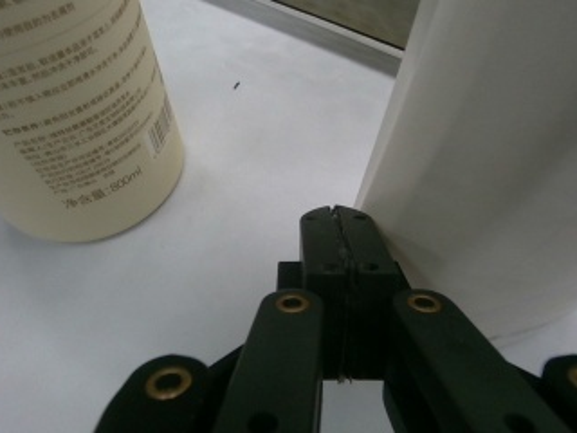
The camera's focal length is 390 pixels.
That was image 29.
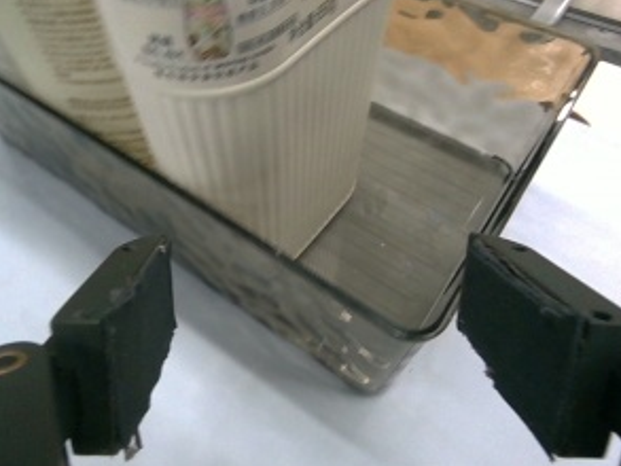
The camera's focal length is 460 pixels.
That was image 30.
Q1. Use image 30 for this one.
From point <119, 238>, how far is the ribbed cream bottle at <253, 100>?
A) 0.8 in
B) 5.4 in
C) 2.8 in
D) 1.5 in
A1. B

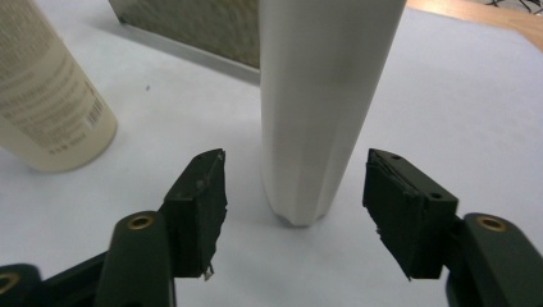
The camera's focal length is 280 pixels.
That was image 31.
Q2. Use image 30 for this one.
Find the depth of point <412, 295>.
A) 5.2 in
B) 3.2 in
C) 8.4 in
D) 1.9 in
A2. C

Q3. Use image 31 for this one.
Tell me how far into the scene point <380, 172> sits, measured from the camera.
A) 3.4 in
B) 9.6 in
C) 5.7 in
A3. A

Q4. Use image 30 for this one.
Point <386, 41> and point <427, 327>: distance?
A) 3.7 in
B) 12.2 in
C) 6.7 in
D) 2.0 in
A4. C

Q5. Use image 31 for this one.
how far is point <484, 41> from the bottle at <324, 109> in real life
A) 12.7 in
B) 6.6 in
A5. A

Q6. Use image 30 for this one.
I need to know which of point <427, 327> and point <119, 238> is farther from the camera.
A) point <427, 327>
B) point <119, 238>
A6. B

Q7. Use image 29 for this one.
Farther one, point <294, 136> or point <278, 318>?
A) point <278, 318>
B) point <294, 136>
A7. B

